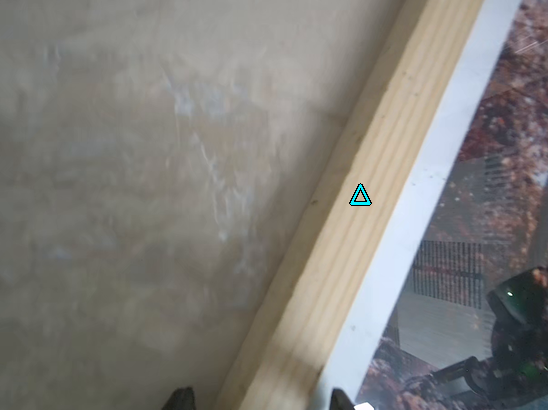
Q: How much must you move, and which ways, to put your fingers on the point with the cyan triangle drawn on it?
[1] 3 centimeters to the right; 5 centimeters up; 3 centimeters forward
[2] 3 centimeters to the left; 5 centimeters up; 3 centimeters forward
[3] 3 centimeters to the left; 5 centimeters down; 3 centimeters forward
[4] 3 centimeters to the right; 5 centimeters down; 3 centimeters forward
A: 1
